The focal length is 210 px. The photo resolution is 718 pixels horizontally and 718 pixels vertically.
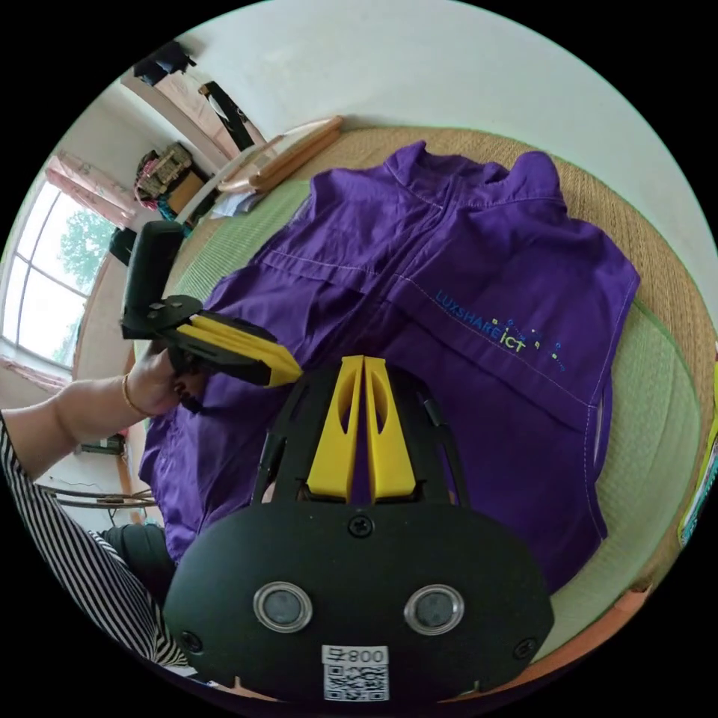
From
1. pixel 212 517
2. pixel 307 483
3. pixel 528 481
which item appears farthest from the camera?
pixel 212 517

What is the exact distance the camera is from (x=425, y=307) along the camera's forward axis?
182mm

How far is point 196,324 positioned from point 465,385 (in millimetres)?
233

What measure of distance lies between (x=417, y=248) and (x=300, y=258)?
0.164 metres

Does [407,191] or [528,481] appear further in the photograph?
[407,191]

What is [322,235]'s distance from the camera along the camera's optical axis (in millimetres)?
266

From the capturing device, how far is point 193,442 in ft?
0.743

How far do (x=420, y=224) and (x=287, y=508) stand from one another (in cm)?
27.5

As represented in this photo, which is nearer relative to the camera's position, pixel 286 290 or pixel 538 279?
pixel 538 279

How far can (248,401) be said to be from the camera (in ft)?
0.722

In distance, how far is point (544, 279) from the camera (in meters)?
0.151

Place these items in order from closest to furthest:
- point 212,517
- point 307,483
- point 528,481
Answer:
point 307,483
point 528,481
point 212,517

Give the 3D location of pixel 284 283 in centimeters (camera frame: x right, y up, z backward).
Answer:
(-10.8, 11.1, -26.3)

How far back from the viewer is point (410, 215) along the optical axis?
21.8 centimetres

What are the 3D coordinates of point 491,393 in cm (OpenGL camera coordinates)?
(10.1, -2.3, -14.8)

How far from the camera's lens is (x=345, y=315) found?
0.688 feet

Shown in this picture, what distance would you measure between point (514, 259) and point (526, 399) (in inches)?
5.60

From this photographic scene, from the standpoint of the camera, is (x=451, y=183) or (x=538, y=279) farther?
(x=451, y=183)

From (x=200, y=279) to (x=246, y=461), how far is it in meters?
0.482

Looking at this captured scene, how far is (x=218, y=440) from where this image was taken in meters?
0.207

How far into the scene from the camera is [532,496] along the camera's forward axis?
117 mm

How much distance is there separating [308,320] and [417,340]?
0.122 meters

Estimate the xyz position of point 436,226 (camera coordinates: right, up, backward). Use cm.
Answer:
(8.2, 15.5, -19.9)
